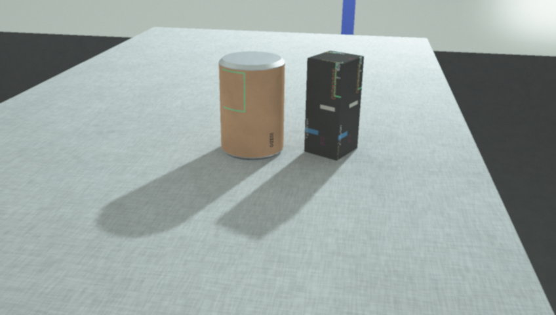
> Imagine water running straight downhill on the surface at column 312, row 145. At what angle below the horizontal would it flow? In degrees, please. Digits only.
90
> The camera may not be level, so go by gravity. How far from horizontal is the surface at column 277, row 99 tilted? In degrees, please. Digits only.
90
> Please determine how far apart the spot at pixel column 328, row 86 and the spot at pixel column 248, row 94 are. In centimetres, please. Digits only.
8.8
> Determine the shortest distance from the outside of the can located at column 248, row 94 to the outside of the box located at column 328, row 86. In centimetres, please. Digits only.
2.4
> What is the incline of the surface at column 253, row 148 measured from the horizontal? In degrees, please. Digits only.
90
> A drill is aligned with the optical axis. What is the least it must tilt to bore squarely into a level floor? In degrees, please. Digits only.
67
